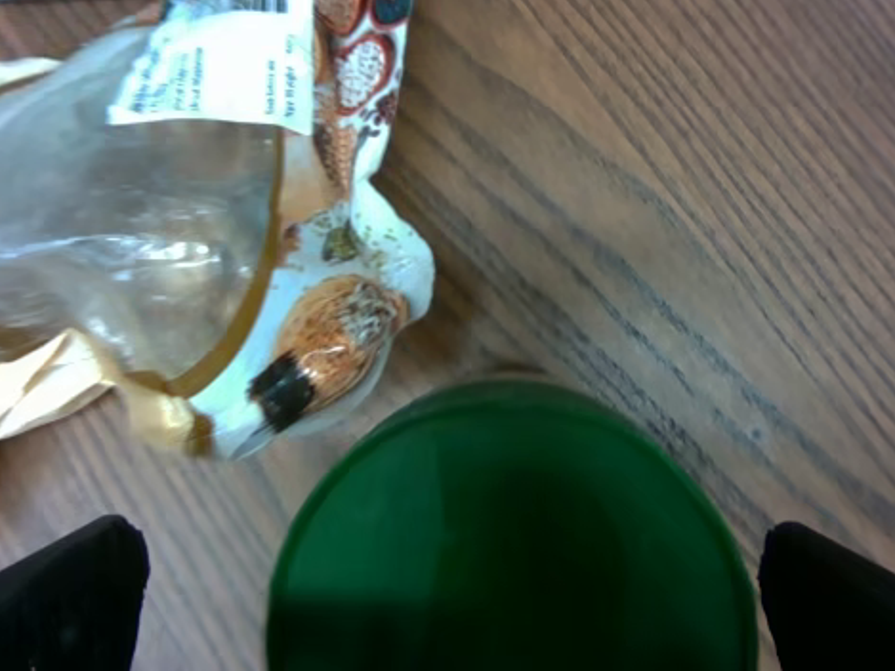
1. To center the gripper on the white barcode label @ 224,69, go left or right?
Left.
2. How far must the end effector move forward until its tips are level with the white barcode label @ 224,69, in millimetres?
70 mm.
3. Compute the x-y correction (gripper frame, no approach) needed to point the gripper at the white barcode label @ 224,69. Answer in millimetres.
Left: 52 mm, then up: 66 mm.
